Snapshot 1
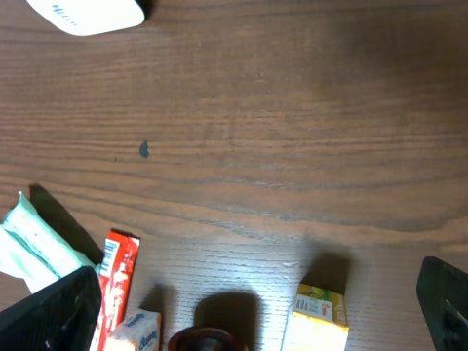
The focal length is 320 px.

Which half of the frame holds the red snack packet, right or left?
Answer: left
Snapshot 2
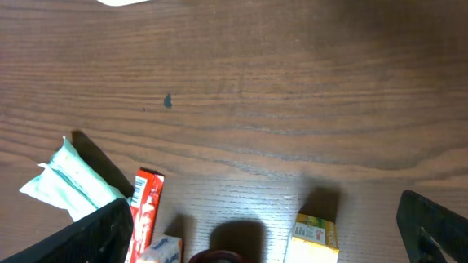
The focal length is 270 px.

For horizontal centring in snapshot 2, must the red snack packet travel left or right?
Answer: right
